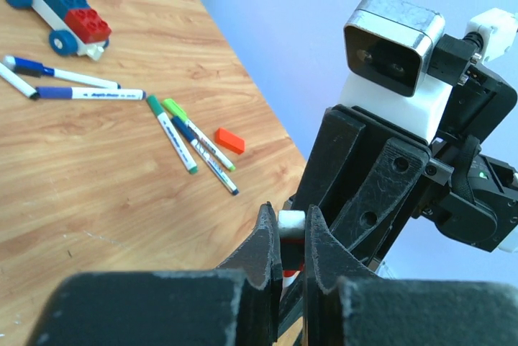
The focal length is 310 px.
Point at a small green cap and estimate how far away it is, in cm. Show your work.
Pixel: (170, 104)
Edge pixels: (165, 99), (186, 120)
Apparent size = sqrt((186 - 165)^2 + (120 - 99)^2) = 30 px
True size: about 4.0 cm
Distance from the camera = focal length * true size / apparent size = 310 * 4.0 / 30 = 41.3 cm
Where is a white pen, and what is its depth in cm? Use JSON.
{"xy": [26, 89], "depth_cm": 30.5}
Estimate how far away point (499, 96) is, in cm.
21.3
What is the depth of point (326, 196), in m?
0.172
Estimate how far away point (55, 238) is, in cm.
27.1
